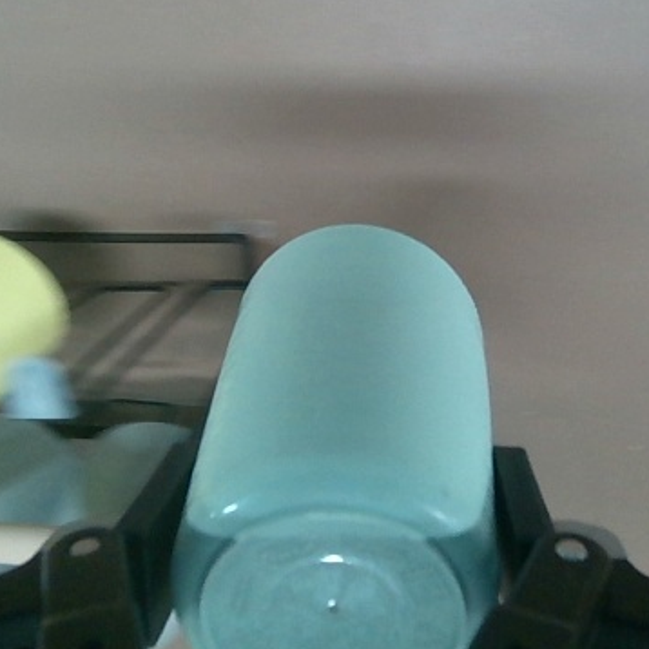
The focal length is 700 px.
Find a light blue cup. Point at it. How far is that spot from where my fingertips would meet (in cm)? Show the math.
Where the fingertips would meet: pixel (353, 479), depth ≈ 16.4 cm
Light blue cup: pixel (336, 537), depth ≈ 12.1 cm
Ahead = object depth - fingertip depth = 12.1 - 16.4 = -4.3 cm
Right of the fingertips ≈ 0.0 cm
Down from the fingertips ≈ -0.6 cm
Distance = √(ahead² + right² + down²) = √((-4.3)² + 0.0² + (-0.6)²) = 4.3 cm
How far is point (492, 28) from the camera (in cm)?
35.4
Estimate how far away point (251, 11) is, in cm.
35.9
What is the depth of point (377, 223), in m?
0.389
